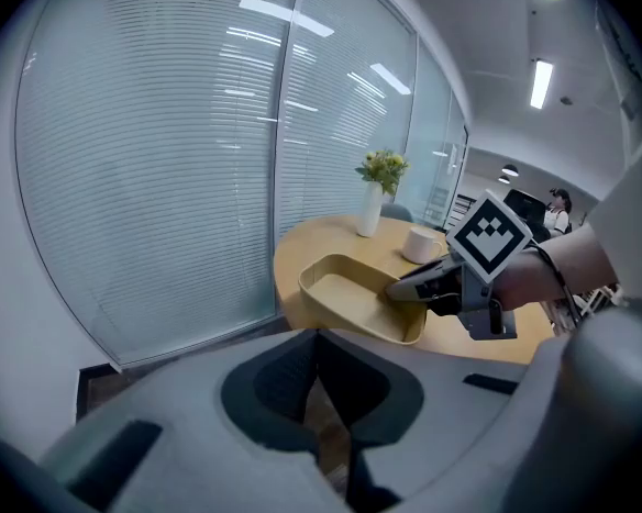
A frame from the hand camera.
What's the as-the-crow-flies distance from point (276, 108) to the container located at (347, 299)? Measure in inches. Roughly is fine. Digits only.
30
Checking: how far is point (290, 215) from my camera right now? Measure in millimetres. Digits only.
829
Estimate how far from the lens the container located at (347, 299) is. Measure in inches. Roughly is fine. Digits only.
10
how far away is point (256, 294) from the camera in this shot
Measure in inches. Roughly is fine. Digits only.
37
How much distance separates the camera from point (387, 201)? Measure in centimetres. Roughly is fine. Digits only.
132
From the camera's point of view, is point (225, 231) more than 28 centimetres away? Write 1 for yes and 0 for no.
1
